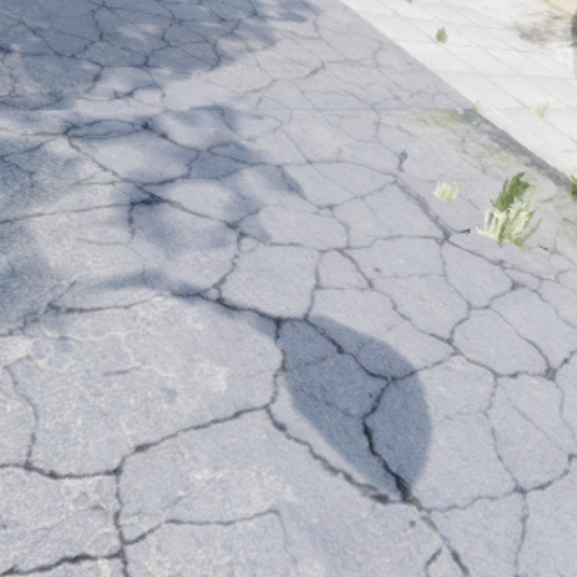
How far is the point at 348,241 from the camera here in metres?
4.16

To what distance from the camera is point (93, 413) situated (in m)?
2.81

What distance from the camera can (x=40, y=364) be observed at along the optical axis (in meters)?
2.91

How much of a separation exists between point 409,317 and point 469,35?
7466 mm

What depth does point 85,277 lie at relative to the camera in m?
3.33

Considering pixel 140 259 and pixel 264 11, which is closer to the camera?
pixel 140 259

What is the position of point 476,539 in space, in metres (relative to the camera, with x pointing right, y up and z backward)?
(0.87, -1.11, -2.83)

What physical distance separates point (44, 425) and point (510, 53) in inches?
362

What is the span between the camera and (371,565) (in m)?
2.64

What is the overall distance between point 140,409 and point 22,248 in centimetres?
121

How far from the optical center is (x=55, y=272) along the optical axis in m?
3.31

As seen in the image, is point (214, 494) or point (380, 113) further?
point (380, 113)

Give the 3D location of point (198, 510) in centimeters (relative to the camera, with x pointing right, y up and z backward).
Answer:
(-35, -87, -263)

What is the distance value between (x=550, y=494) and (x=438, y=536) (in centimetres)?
73

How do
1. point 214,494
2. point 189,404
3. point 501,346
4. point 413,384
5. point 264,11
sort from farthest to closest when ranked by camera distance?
1. point 264,11
2. point 501,346
3. point 413,384
4. point 189,404
5. point 214,494

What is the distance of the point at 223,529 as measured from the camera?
260 cm

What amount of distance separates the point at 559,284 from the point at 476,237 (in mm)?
732

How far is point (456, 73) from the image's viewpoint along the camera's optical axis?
7521mm

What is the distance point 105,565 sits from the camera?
2.42 meters

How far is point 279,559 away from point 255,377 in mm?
862

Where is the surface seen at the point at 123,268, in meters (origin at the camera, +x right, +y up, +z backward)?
(-0.93, 0.15, -3.45)

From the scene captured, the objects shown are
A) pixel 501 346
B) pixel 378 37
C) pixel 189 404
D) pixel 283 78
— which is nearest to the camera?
pixel 189 404
